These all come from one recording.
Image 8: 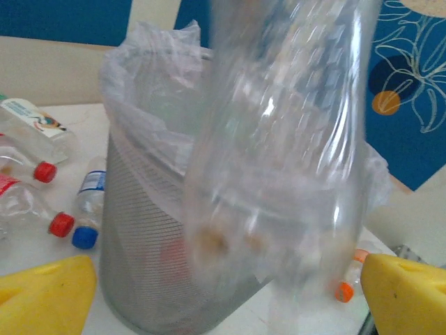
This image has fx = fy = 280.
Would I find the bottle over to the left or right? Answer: Left.
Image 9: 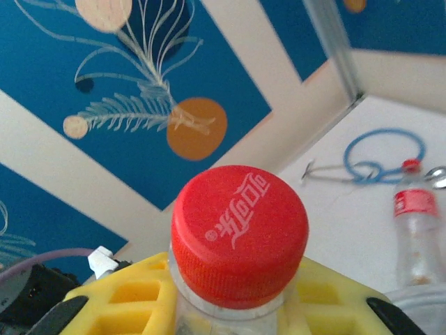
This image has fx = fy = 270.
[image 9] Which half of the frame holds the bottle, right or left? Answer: Right.
